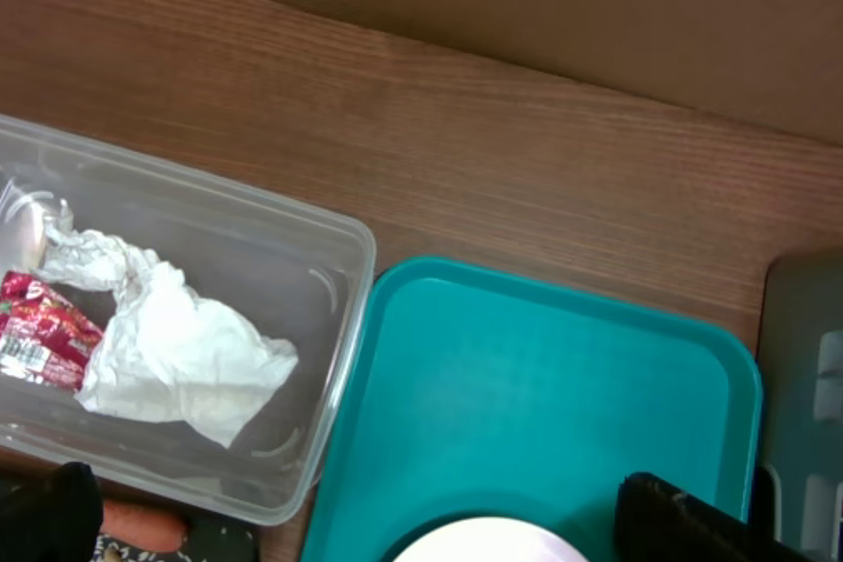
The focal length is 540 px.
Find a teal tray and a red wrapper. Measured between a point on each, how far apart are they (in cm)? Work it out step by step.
Teal tray: at (537, 389), depth ≈ 41.3 cm
Red wrapper: at (45, 339), depth ≈ 38.2 cm
Difference across the image ≈ 36.1 cm
Depth difference = 41.3 − 38.2 = 3.1 cm
Total distance = √(difference across the image² + depth difference²) = √(36.1² + 3.1²) = 36.2 cm
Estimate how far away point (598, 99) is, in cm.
45.7
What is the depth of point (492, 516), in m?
0.40
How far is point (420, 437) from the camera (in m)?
0.41
